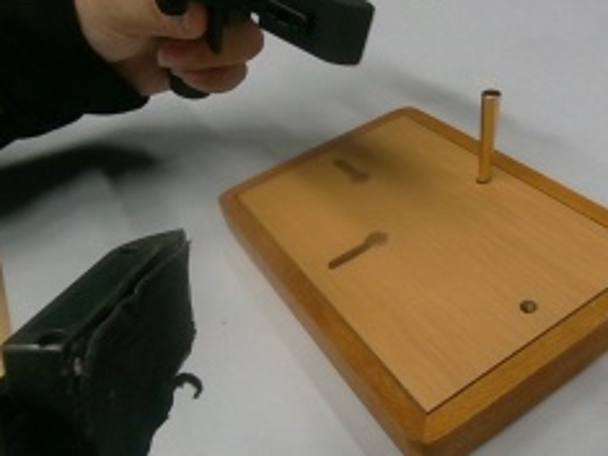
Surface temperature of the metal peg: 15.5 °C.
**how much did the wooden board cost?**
can't tell from the photo

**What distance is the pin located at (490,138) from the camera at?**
As far as I can tell, the pin located at (490,138) is 23.5 centimetres from the camera.

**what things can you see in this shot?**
wooden board, metal peg, hand holding a black tool, dark gripper part

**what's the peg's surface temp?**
The peg's surface temperature is 15.5 °C.

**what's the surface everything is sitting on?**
a plain white or light grey surface

